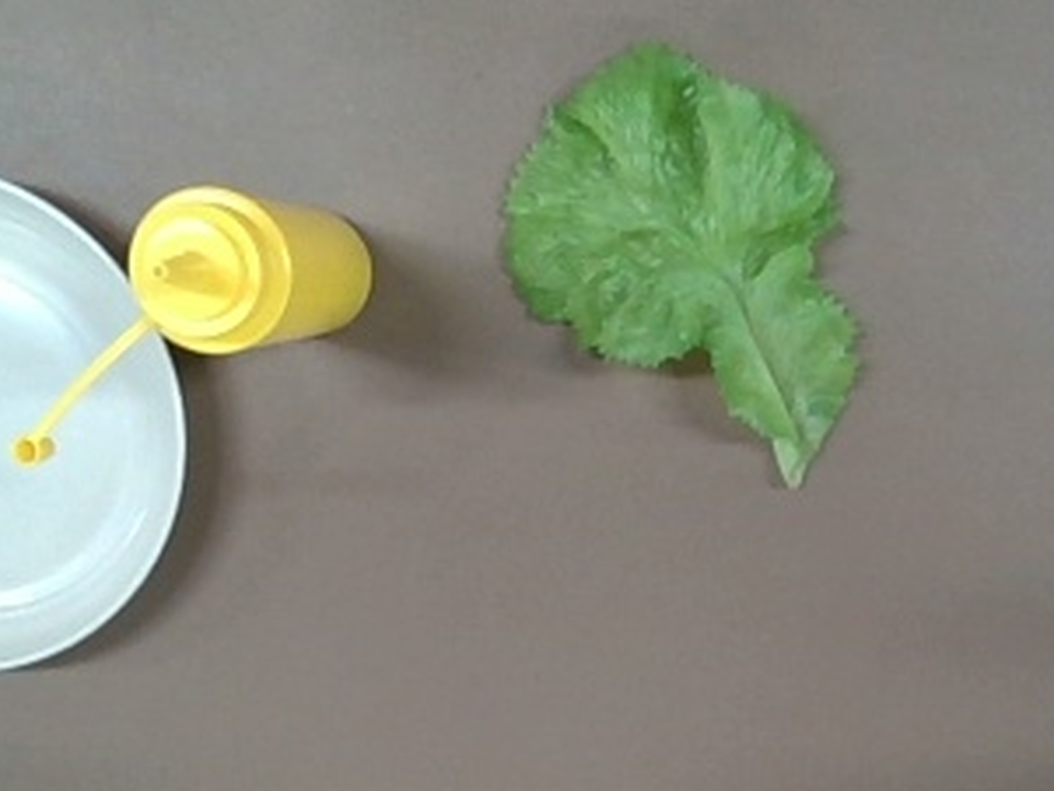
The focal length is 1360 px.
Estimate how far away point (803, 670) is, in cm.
56.0
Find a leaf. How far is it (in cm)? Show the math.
Location: (670, 204)
Edges: (545, 134), (856, 341)
Size in pixels = √((856 − 545)² + (341 − 134)²) = 374 px
Real size ≈ 14.3 cm
Distance = focal length × real size ÷ size in pixels = 1360 × 14.3 ÷ 374 = 52.0 cm
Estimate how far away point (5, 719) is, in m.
0.576
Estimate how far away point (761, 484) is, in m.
0.544
